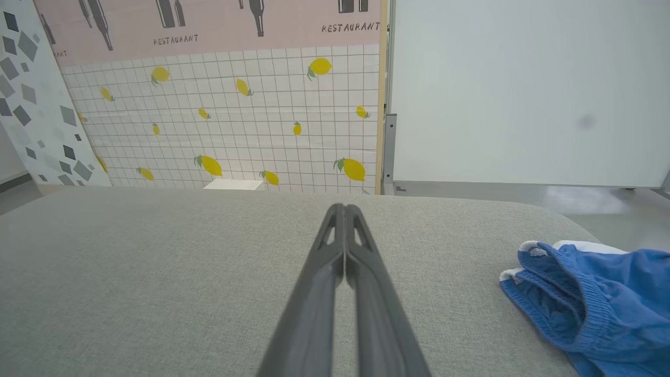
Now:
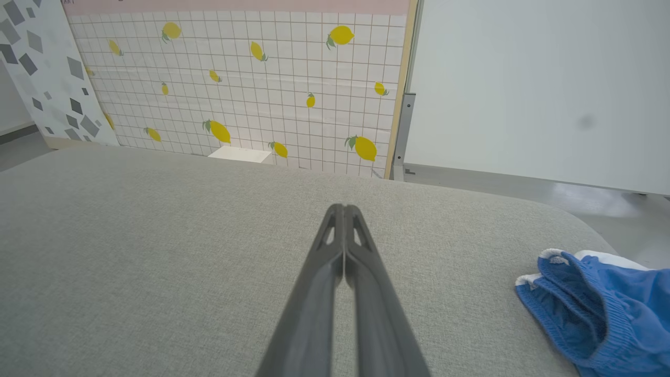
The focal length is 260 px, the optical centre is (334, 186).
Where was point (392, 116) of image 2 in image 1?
[376, 136]
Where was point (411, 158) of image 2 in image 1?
[399, 175]
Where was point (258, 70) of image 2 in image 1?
[245, 104]
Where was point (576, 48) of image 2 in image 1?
[541, 59]
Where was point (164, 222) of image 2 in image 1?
[154, 251]
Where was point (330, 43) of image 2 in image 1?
[310, 74]
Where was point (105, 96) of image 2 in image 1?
[98, 140]
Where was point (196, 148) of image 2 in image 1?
[189, 184]
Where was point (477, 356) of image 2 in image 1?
[465, 352]
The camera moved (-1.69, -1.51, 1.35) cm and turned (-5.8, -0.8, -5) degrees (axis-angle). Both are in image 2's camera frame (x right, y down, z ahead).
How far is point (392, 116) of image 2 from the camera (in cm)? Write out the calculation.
In image 1: (376, 136)
Lens distortion: small
Corrected for the turn = (376, 136) rotated by (5.8, 0.8, 5) degrees = (386, 112)
Disparity in x = 386 - 392 = -6 px, too small to triangulate
Estimated depth ≈ 86.2 cm
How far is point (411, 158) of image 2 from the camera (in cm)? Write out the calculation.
In image 1: (399, 175)
Lens distortion: small
Corrected for the turn = (399, 175) rotated by (5.8, 0.8, 5) degrees = (405, 154)
Disparity in x = 405 - 411 = -6 px, too small to triangulate
Estimated depth ≈ 109.0 cm
